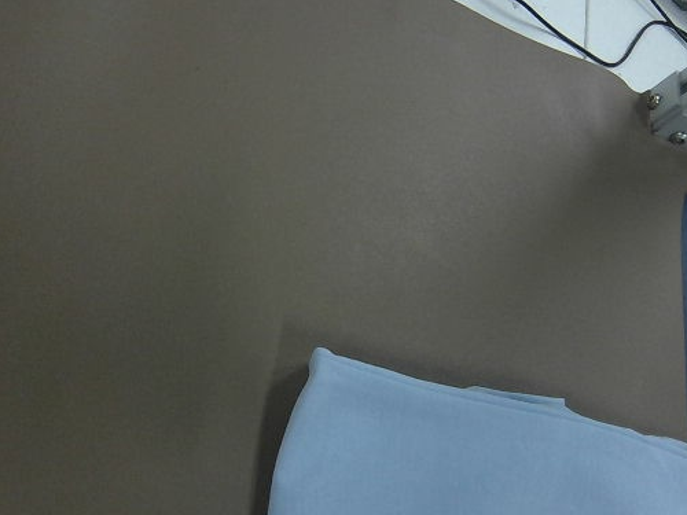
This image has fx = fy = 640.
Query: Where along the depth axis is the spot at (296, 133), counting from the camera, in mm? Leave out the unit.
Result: 283
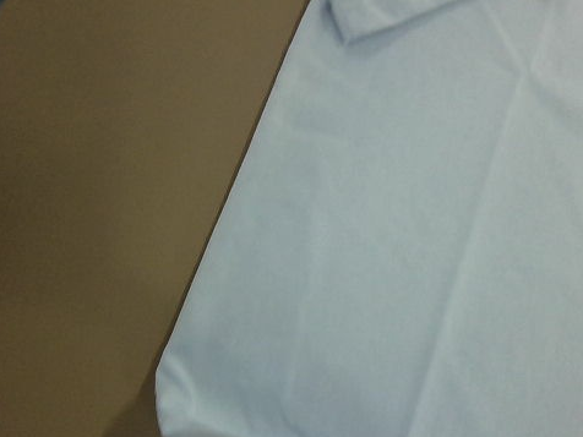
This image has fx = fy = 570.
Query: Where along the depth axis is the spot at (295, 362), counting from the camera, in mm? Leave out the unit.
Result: 289
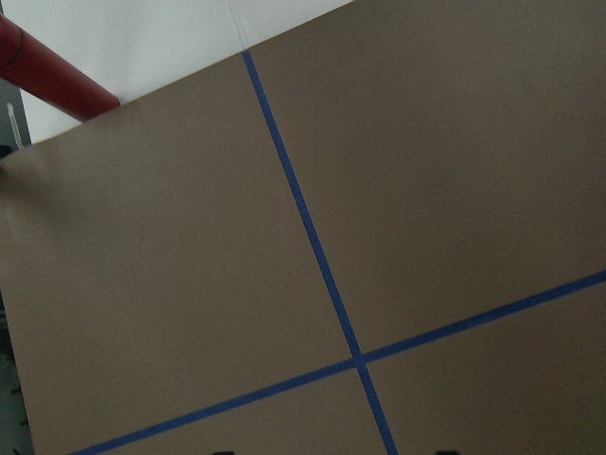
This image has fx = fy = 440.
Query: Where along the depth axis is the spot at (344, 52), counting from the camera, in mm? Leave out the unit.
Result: 433
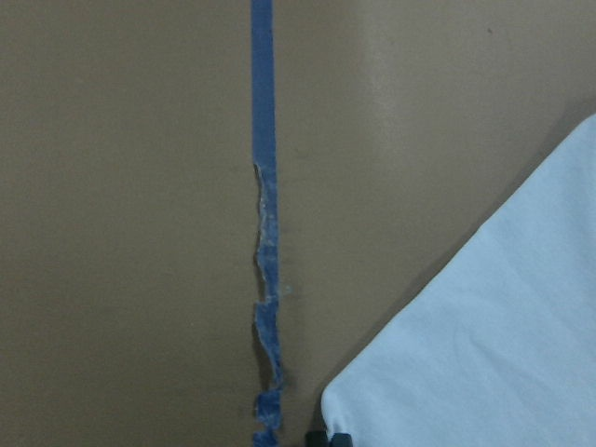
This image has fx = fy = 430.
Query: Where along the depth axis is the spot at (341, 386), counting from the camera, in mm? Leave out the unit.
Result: 160
